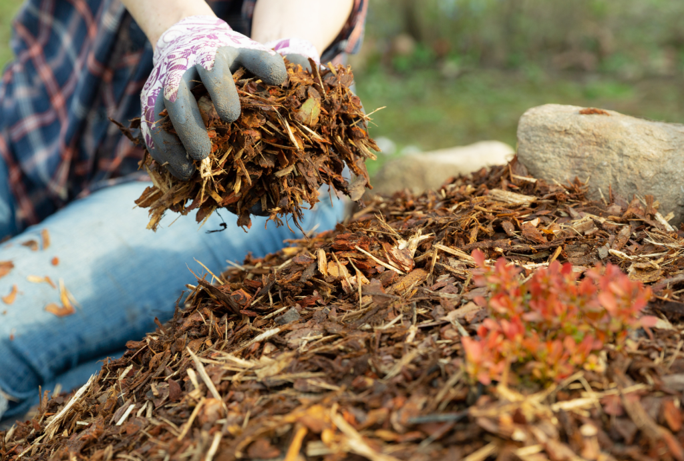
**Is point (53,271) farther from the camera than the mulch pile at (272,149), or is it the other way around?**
point (53,271)

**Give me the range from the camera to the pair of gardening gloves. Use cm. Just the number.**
58.9

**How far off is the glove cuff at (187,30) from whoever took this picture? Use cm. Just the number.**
68.3

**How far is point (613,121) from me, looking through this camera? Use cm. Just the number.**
76.6

